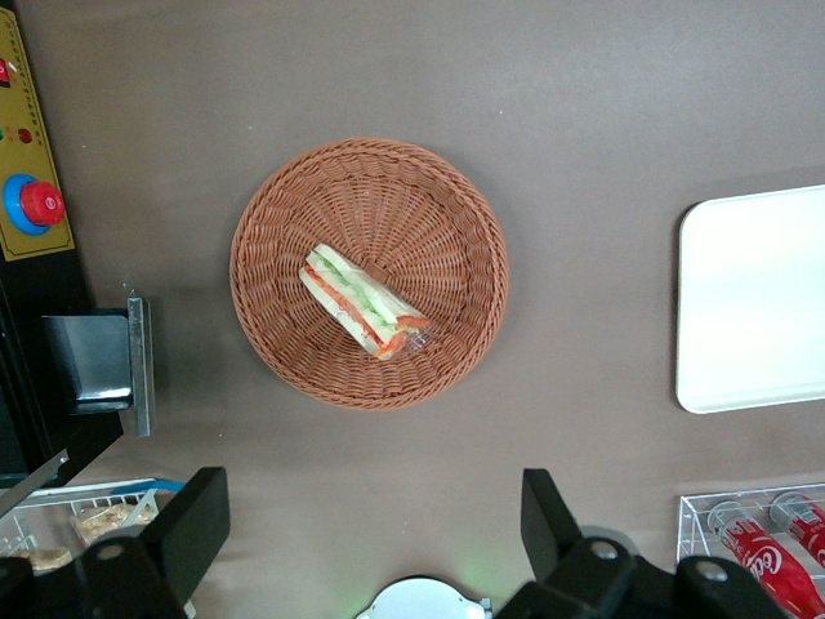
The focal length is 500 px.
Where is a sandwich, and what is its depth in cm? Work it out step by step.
Pixel: (368, 310)
Endpoints: (341, 325), (375, 280)
Size in pixels = √((375 - 341)² + (325 - 280)²) = 56 px
Actual size ≈ 5.8 cm
Depth = focal length × actual size / size in pixels = 500 × 5.8 / 56 = 51.8 cm
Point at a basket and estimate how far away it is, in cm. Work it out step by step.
Pixel: (382, 200)
Endpoints: (231, 274), (507, 274)
Size in pixels = 507 - 231 = 276 px
Actual size ≈ 28.9 cm
Depth = focal length × actual size / size in pixels = 500 × 28.9 / 276 = 52.4 cm
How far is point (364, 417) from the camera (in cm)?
63.6
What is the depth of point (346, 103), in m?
0.526
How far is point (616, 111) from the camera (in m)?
0.530
